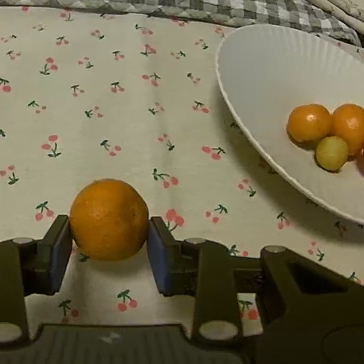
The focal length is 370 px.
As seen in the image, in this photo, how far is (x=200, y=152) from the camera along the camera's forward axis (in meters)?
0.256

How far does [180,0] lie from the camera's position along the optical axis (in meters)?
0.336

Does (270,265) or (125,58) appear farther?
(125,58)

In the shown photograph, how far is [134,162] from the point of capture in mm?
233

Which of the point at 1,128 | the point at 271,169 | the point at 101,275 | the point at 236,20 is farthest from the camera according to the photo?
the point at 236,20

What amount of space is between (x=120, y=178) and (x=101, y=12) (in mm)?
189

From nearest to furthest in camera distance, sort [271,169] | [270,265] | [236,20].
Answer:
[270,265] → [271,169] → [236,20]

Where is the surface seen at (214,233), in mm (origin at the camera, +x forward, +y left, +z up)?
(223, -20, -32)

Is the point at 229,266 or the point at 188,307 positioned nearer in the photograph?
the point at 229,266

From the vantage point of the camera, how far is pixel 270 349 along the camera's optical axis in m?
0.060

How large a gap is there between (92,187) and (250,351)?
10.7cm

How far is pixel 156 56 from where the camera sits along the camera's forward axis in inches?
11.97

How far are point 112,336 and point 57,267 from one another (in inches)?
2.38

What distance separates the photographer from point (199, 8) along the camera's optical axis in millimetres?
342

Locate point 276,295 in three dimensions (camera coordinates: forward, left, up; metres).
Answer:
(0.083, -0.023, -0.027)

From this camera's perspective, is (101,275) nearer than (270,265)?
No

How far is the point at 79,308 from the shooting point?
172 mm

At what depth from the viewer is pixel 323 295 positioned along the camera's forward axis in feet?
0.246

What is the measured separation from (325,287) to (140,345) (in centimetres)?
4.9

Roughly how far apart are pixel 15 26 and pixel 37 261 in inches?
10.30

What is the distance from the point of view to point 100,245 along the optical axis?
145 millimetres

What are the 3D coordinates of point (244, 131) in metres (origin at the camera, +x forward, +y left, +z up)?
(0.218, -0.038, 0.030)

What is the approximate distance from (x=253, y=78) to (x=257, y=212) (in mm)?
114
